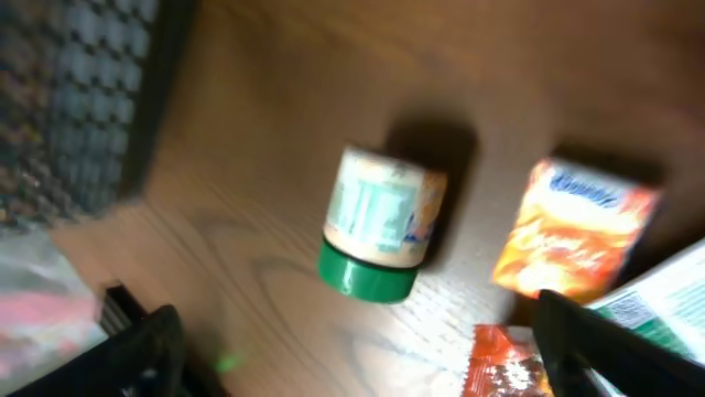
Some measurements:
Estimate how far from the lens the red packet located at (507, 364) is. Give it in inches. 7.5
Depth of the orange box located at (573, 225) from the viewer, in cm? 17.4
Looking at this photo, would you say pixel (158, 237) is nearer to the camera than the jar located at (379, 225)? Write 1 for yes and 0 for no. 0
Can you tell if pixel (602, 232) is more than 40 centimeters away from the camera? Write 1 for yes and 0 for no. 0
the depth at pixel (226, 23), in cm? 34.6
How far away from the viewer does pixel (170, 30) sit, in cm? 36.3
